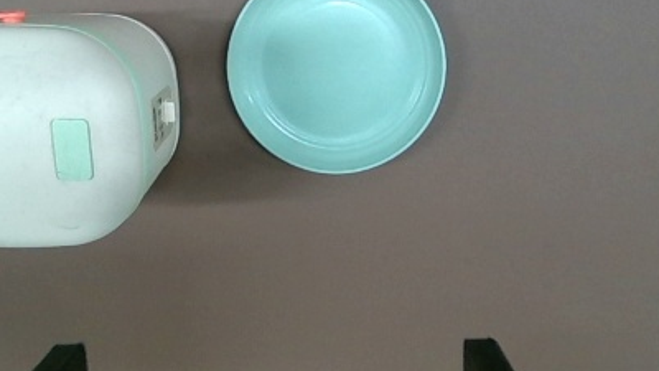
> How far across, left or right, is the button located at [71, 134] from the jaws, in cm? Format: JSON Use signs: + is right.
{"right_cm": -16.3}
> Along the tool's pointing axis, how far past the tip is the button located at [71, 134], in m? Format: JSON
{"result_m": 0.281}
